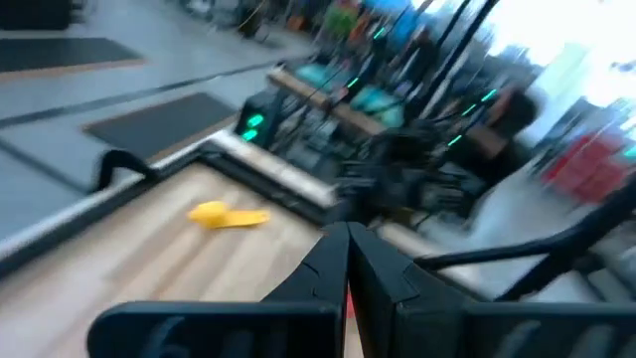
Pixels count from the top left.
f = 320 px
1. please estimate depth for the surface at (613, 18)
157 inches
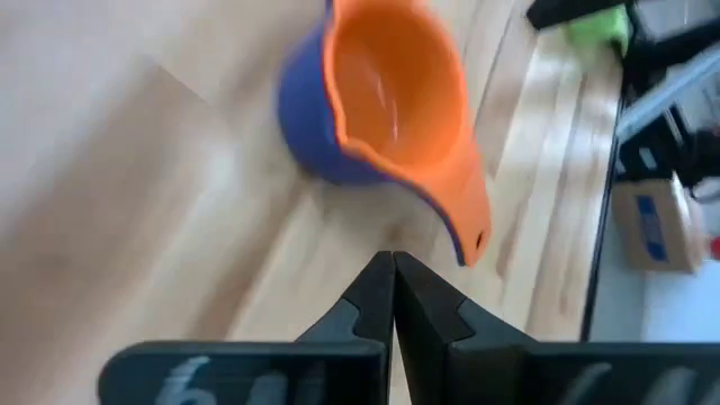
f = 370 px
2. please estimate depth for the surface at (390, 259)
4 inches
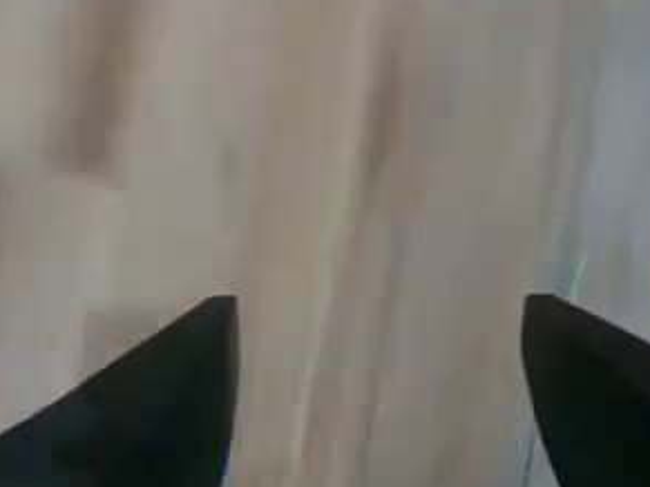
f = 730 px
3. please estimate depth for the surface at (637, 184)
14 inches
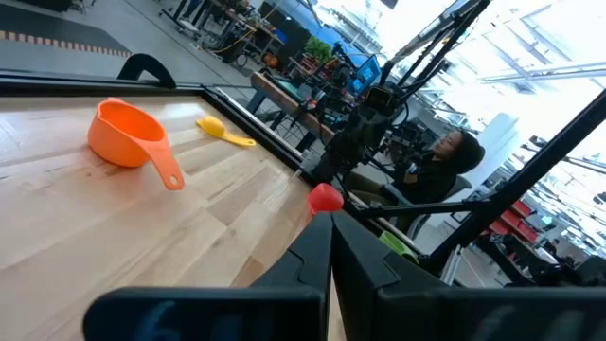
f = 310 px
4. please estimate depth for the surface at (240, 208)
18 inches
